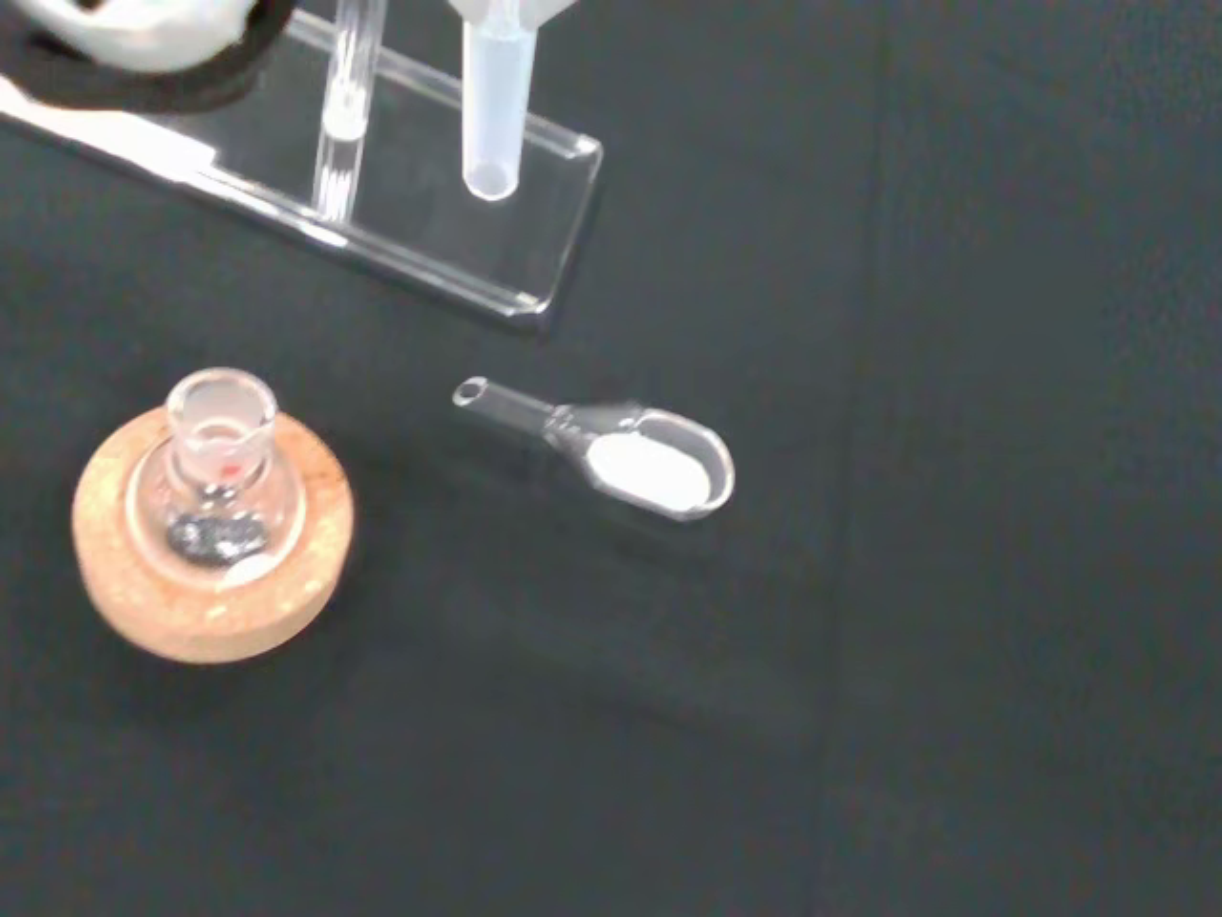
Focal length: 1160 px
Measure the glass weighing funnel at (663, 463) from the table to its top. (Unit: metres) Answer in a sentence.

As it sits, the glass weighing funnel at (663, 463) is 0.023 m tall.

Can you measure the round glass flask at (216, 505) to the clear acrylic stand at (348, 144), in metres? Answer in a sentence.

The estimated distance from the clear acrylic stand at (348, 144) to the round glass flask at (216, 505) is 0.192 m.

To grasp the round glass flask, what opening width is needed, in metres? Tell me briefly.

The round glass flask is roughly 0.047 m across.

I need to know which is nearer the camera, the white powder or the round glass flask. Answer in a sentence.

Comparing the white powder and the round glass flask, the smaller distance from the camera belongs to the round glass flask.

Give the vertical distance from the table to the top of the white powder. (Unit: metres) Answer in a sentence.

Measured up from the table, the highest point of the white powder is at 0.015 m.

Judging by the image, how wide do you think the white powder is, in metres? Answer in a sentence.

To fit around the white powder, the fingers should spread 0.022 m.

